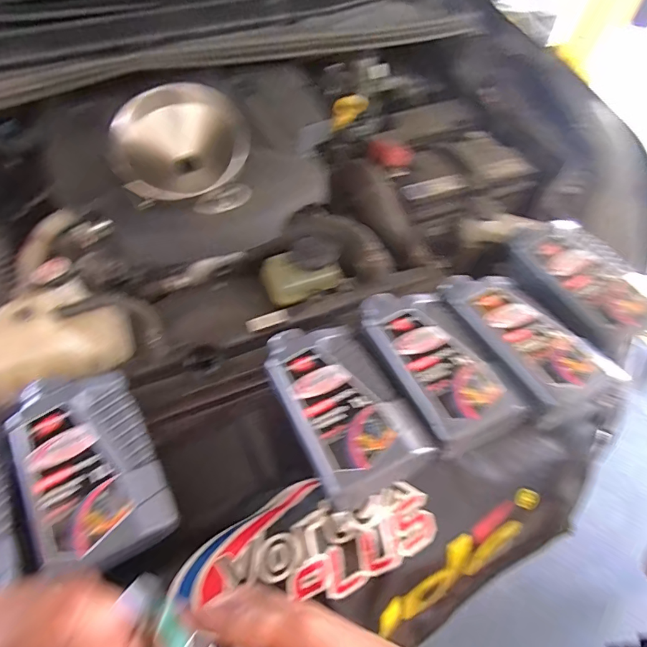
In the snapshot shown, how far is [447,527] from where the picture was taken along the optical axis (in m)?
0.47

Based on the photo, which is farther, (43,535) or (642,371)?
(642,371)

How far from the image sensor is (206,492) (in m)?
0.50

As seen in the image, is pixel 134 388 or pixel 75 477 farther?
pixel 134 388

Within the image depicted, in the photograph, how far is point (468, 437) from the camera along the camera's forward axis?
466 millimetres

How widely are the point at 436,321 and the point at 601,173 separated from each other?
1.593 feet

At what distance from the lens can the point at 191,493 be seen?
502 millimetres

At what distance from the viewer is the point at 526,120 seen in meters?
0.90

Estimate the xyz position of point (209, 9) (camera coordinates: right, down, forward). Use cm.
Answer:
(-21.1, -57.9, 78.8)

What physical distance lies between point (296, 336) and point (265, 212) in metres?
0.26

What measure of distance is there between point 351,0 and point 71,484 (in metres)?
0.97

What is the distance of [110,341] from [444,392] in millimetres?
443

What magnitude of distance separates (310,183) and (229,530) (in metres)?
0.52

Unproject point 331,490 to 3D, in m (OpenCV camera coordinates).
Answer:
(0.008, 0.165, 0.422)

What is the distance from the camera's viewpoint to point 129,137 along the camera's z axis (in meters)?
0.64

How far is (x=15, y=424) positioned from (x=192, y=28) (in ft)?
2.40

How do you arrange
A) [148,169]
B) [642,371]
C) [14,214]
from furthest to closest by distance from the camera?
[642,371] → [14,214] → [148,169]

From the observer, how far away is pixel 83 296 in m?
0.60

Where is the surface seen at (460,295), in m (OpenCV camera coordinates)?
(0.180, -0.036, 0.563)

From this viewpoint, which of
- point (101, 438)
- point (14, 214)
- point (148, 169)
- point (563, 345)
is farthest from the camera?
point (14, 214)

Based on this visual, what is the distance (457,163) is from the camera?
0.84 metres

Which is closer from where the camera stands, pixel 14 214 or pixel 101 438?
pixel 101 438

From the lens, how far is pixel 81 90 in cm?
71.9
